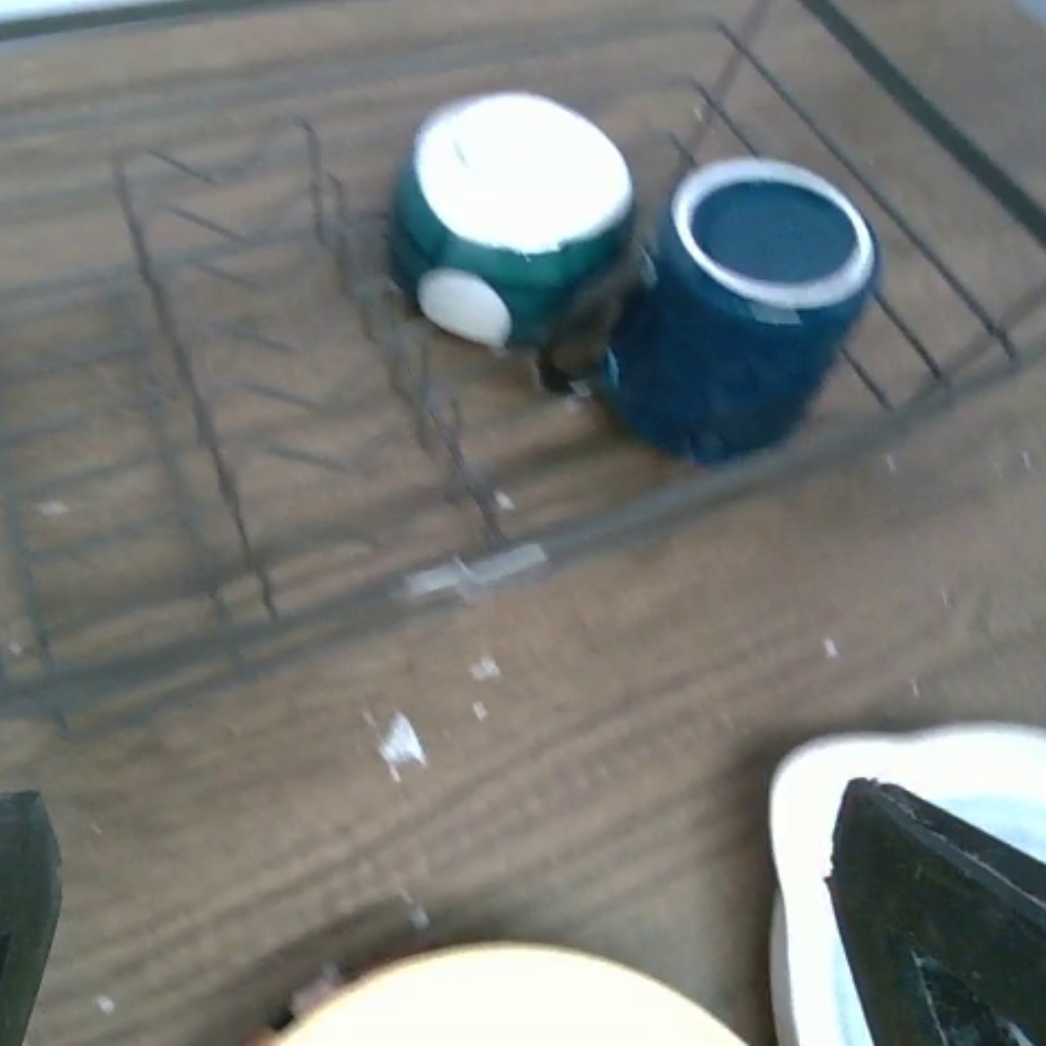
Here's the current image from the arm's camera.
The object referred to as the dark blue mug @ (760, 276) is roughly 5 inches long.
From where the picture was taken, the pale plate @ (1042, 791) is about 12 inches away.
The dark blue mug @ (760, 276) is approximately 3 inches in width.
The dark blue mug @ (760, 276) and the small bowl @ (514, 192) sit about 4 inches from each other.
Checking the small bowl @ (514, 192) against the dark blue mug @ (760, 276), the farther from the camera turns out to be the small bowl.
